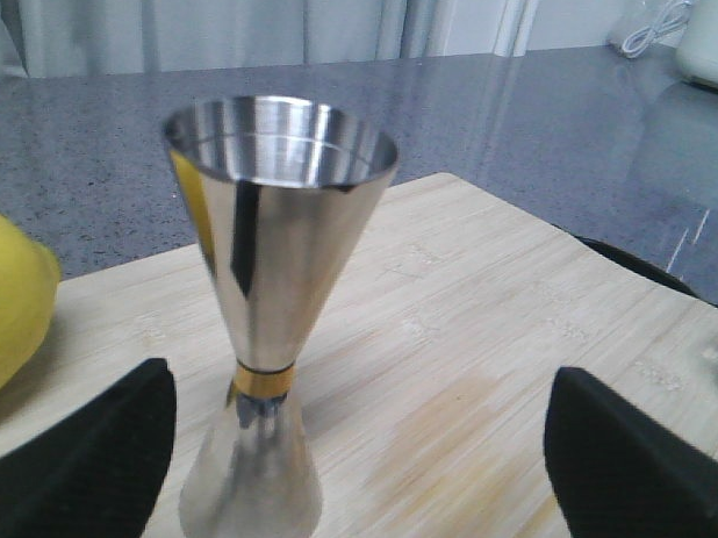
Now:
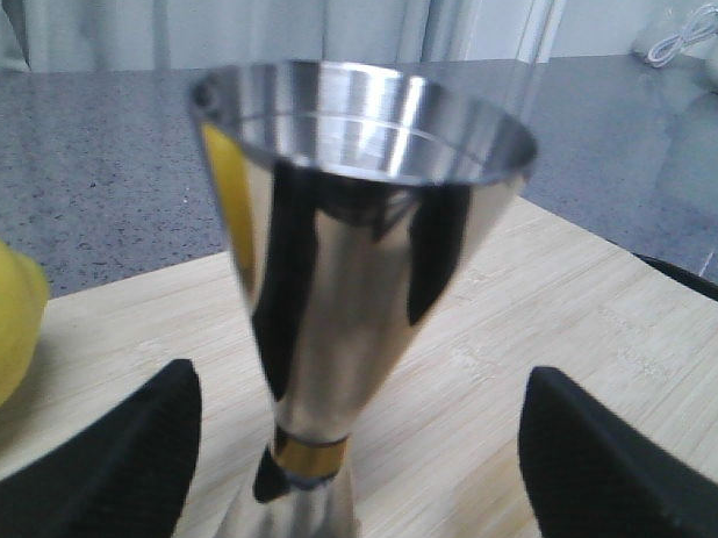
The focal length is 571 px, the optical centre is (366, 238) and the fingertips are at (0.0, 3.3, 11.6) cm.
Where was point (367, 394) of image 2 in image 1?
[301, 337]
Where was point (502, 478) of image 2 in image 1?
[434, 418]
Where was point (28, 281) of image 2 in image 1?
[45, 264]
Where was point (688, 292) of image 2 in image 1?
[618, 269]
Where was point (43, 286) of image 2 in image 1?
[55, 270]
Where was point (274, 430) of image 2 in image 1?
[236, 364]
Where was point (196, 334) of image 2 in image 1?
[185, 308]
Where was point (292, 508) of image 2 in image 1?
[251, 422]
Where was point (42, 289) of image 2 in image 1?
[55, 272]
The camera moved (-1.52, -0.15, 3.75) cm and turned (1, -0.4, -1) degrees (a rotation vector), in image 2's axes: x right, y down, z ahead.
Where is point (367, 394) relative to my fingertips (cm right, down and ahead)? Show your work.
Same point in image 1: (301, 337)
Lens distortion: small
Corrected for the turn = (301, 337) rotated by (-1, 0.4, 1) degrees = (303, 346)
Parallax in x = 303 - 367 = -64 px
Pixels from centre = 303 - 366 = -63 px
Depth = (focal length * move right - pixels from centre * move ahead) / parallax = (571 * (-1.52) - (-63) * 3.75) / (-64) = (-867.92 - (-236.25)) / (-64) = -631.67 / (-64) = 9.9 cm
Right of the camera = (x - centre x) * depth / focal length = (367 - 366) * 9.9 / 571 = 0.0 cm
Down from the camera = (y - centre y) * depth / focal length = (394 - 238) * 9.9 / 571 = 2.7 cm
From the fingertips = (right, down, depth) - fingertips = (0.0, 2.7, 9.9) - (0.0, 3.3, 11.6) = (0.0, -0.6, -1.7) cm
Between the fingers? maybe
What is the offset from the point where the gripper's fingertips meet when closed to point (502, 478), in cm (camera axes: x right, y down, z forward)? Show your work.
Same point in image 1: (434, 418)
Lens distortion: small
Corrected for the turn = (434, 418) rotated by (-1, 0.4, 1) degrees = (435, 430)
Parallax in x = 435 - 502 = -67 px
Pixels from centre = 435 - 366 = 69 px
Depth = (focal length * move right - pixels from centre * move ahead) / parallax = (571 * (-1.52) - 69 * 3.75) / (-67) = (-867.92 - 258.75) / (-67) = -1126.67 / (-67) = 16.8 cm
Right of the camera = (x - centre x) * depth / focal length = (502 - 366) * 16.8 / 571 = 4.0 cm
Down from the camera = (y - centre y) * depth / focal length = (478 - 238) * 16.8 / 571 = 7.1 cm
From the fingertips = (right, down, depth) - fingertips = (4.0, 7.1, 16.8) - (0.0, 3.3, 11.6) = (4.0, 3.8, 5.2) cm
Between the fingers? no
